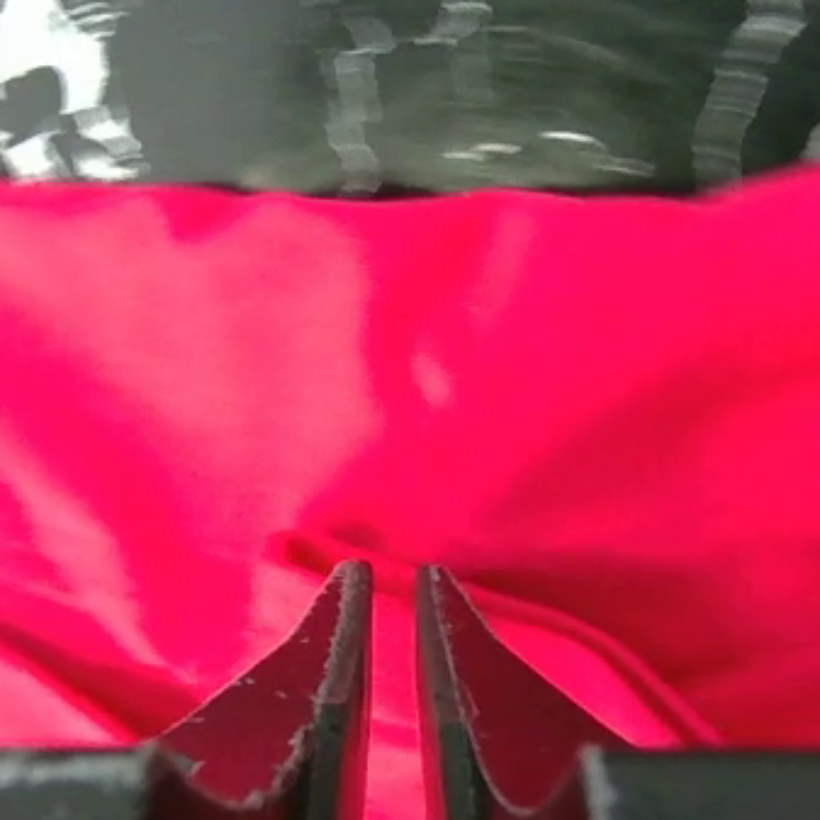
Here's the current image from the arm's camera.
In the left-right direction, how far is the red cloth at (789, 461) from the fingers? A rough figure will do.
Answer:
6 cm right
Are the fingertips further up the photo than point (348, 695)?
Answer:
yes
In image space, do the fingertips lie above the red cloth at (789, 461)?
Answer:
no
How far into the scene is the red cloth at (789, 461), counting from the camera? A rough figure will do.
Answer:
about 13 cm
